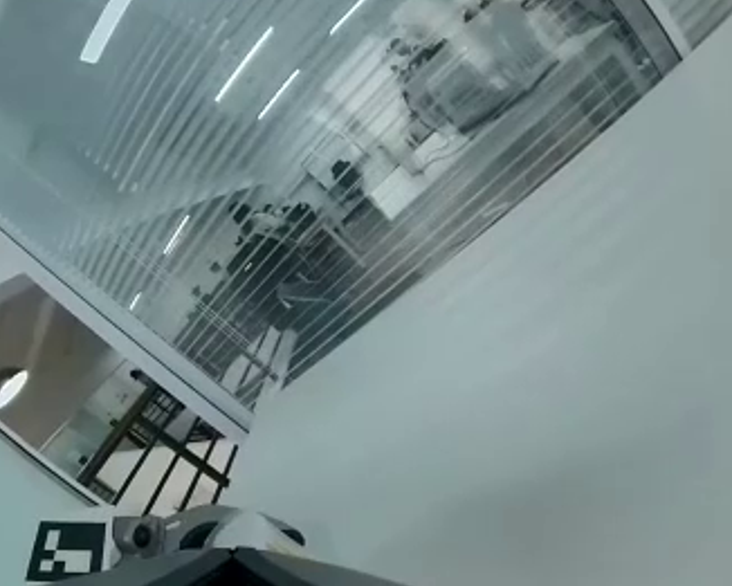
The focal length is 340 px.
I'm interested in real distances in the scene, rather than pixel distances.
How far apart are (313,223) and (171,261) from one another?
0.891 feet

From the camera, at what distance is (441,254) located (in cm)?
56.3

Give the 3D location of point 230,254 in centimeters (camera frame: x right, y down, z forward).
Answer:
(-23.1, -7.5, 57.5)

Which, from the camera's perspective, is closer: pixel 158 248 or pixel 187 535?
pixel 187 535

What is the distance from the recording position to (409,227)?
0.556 metres

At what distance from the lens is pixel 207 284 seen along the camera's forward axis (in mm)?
589

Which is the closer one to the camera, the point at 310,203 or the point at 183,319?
the point at 310,203

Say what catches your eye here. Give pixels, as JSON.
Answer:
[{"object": "glass wall", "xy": [261, 113]}]

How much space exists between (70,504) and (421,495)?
4.541 ft

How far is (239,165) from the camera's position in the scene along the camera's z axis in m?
0.526

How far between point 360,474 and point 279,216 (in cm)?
41.3

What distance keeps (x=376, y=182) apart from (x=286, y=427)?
15.99 inches

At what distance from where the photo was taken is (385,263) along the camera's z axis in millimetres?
577

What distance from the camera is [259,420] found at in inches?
23.78

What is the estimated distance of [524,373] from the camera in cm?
30.2

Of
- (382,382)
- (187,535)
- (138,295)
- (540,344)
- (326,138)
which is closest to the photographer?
(187,535)

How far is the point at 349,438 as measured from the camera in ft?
1.273

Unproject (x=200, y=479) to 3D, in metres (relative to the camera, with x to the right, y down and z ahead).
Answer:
(-0.974, 1.145, 1.704)
